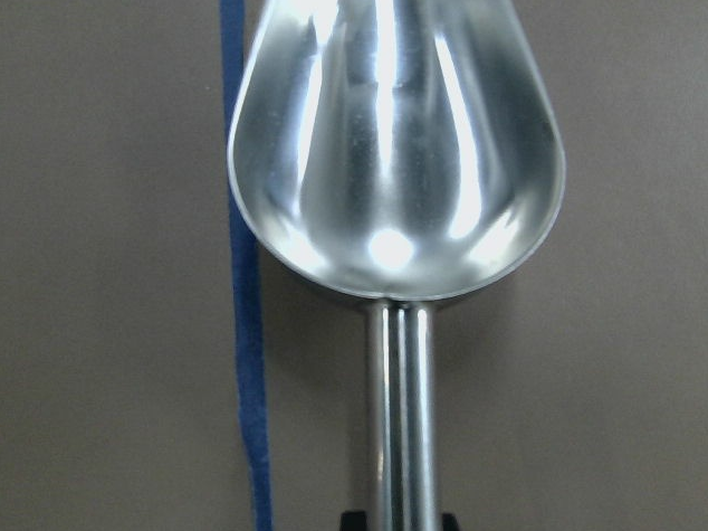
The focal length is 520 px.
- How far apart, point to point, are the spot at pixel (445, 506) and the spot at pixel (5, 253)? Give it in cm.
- 17.9 cm
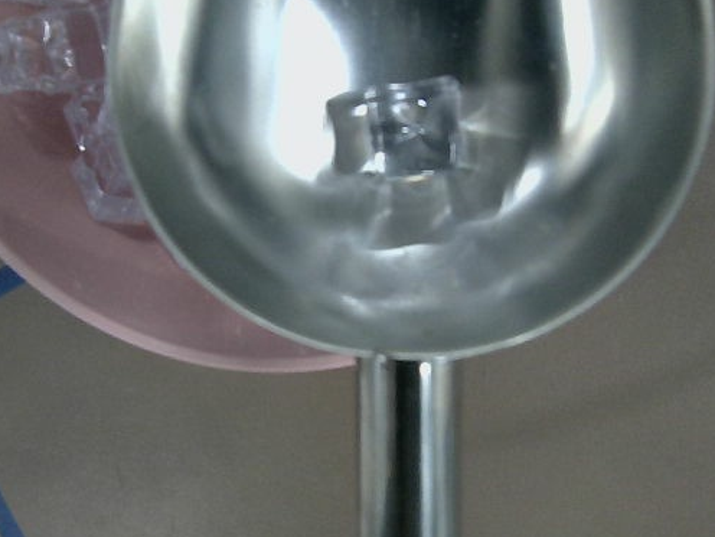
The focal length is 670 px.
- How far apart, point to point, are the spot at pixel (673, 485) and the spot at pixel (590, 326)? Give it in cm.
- 7.0 cm
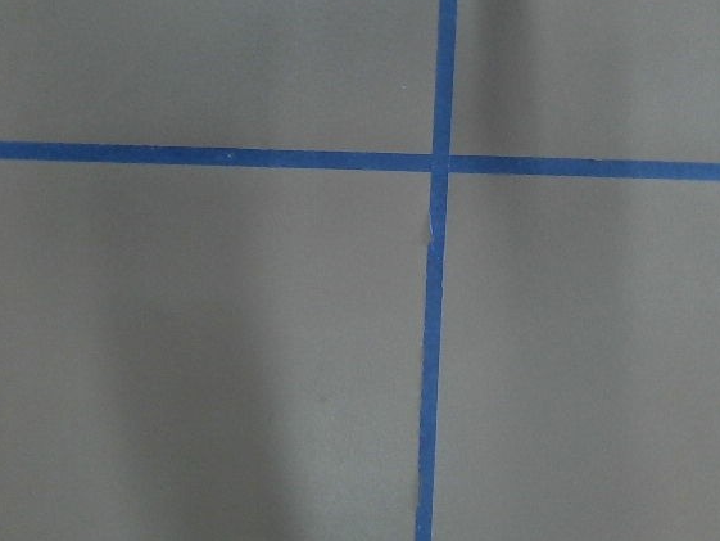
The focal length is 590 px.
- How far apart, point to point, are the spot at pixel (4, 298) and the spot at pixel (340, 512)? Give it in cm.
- 23.2 cm
